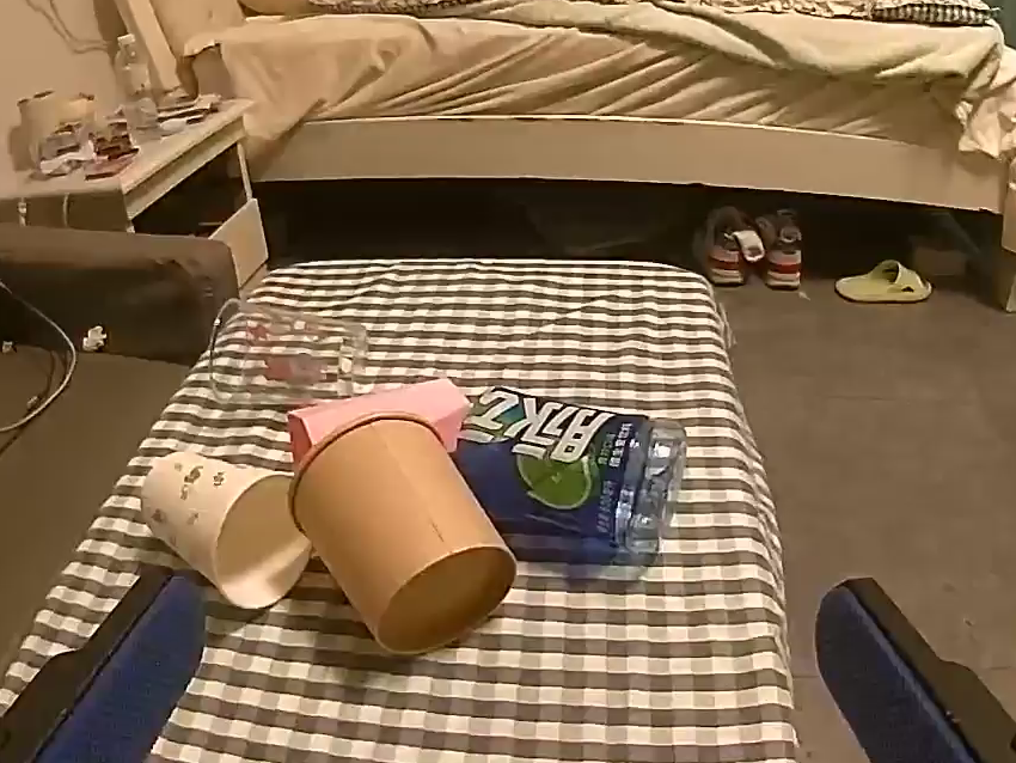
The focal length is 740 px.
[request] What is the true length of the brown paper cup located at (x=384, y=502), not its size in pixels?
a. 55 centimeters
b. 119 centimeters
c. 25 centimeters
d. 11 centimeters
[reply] d. 11 centimeters
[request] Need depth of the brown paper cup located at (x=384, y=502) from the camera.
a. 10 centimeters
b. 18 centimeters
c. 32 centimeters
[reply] c. 32 centimeters
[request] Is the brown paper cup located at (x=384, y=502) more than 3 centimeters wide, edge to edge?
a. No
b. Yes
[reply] b. Yes
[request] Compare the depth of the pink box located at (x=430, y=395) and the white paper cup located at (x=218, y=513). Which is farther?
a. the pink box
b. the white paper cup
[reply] a. the pink box
